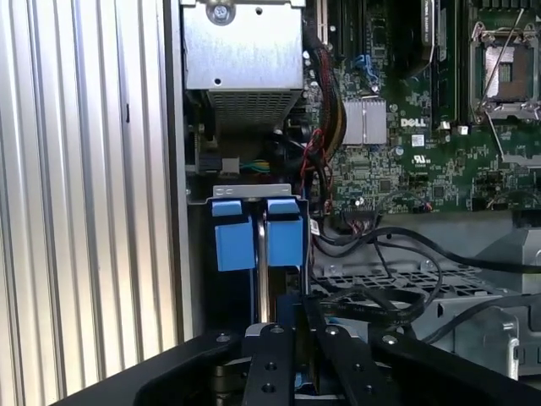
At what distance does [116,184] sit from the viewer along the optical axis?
327 mm

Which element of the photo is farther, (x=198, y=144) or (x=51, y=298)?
(x=51, y=298)

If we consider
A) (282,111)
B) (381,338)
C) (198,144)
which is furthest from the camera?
(282,111)

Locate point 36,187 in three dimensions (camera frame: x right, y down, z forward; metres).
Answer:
(-0.222, -0.019, 0.316)

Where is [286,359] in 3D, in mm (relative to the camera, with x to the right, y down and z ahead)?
(4, 39, 86)

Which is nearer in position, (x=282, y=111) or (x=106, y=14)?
(x=282, y=111)

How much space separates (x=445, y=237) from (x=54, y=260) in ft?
1.319

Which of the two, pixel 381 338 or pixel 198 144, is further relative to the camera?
pixel 198 144

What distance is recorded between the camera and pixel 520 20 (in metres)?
0.341

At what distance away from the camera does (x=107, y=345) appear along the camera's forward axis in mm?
331

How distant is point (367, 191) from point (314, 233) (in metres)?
0.089

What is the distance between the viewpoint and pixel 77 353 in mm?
327

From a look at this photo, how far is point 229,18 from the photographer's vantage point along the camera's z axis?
172 millimetres

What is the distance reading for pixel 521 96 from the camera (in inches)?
13.54

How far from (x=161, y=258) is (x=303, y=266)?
0.190 m

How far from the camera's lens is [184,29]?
0.169m

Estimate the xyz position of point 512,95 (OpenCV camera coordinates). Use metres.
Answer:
(0.252, -0.117, 0.343)

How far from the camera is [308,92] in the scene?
32.3cm

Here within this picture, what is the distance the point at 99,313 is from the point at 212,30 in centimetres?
28.8

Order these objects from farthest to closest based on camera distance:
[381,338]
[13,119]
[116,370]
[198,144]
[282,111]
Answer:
[116,370]
[13,119]
[282,111]
[198,144]
[381,338]

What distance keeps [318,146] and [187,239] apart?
0.134 meters

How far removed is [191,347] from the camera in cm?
9.5

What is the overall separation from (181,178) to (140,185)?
7.03 inches
